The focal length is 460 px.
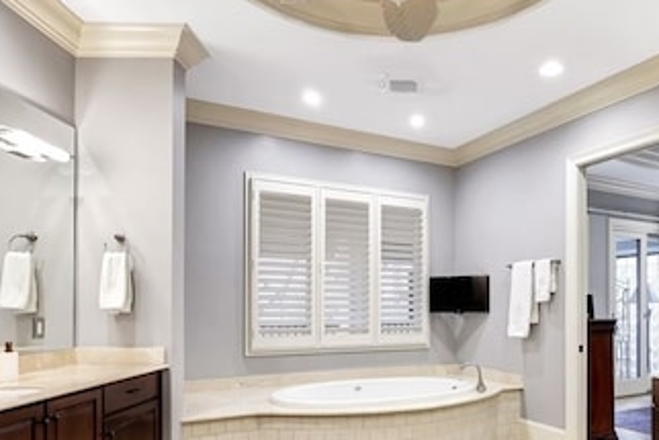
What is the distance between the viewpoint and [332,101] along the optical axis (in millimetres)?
4033

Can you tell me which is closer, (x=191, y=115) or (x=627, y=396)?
(x=191, y=115)

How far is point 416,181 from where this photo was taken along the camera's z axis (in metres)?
4.88

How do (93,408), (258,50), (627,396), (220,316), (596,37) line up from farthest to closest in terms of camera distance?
(627,396) → (220,316) → (258,50) → (596,37) → (93,408)

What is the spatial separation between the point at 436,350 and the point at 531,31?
3001 mm

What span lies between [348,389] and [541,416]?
1738 mm

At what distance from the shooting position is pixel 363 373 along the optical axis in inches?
168

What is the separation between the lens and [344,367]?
4.27 m

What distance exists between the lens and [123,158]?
3.26 metres

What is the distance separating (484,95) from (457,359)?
2.56 m

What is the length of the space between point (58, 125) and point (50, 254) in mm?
761

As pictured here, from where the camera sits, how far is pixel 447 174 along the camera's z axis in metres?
5.01

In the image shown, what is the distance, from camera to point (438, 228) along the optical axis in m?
4.86

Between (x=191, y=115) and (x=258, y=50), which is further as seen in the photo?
(x=191, y=115)

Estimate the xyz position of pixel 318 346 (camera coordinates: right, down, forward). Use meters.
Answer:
(-0.07, 1.19, 4.20)

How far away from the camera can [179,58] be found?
337cm

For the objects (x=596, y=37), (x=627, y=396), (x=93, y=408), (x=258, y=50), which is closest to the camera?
(x=93, y=408)

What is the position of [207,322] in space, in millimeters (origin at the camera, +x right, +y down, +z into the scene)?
(-957, 890, 4000)

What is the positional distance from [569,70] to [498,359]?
2500mm

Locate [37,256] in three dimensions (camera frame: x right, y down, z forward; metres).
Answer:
(-1.57, 0.26, 2.94)

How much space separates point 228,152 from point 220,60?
895 millimetres

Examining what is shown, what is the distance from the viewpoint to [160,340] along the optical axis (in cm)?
303

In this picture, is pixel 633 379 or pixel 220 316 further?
pixel 633 379
